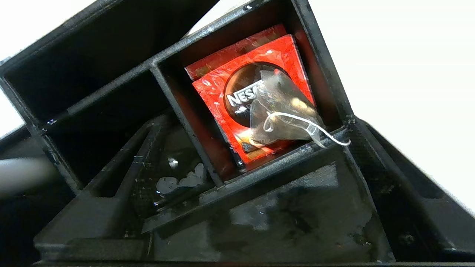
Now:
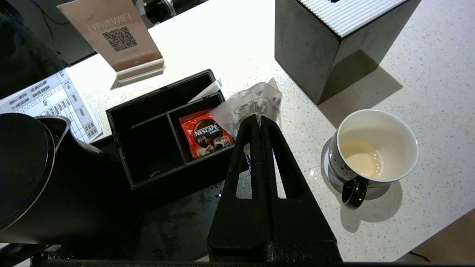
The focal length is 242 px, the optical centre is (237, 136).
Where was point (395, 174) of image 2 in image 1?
out of view
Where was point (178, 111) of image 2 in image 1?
[179, 55]
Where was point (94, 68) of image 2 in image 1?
out of view
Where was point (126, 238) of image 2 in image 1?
out of view
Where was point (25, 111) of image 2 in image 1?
out of view
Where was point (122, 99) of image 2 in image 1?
[61, 20]
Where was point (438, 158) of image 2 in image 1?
out of view
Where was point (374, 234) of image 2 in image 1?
out of view
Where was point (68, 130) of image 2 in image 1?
out of view
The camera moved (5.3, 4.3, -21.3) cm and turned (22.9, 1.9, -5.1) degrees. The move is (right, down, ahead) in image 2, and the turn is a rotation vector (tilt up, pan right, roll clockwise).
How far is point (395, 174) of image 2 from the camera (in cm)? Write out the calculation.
In image 1: out of view, so can't triangulate
Depth ≈ 29.2 cm
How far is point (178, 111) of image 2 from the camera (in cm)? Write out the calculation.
In image 1: (179, 55)
Lens distortion: small
With the camera's turn undone = (179, 55) rotated by (-22.9, -1.9, 5.1) degrees = (177, 149)
Parallax in y = 149 − 111 = 38 px
Pixels from centre = 149 − 136 = 13 px
Depth = (focal length × move down − pixels from centre × move ahead) ÷ parallax = (242 × 4.3 − 13 × (-21.3)) ÷ 38 = (1040.6 − (-276.9)) ÷ 38 = 1317.5 ÷ 38 = 34.7 cm
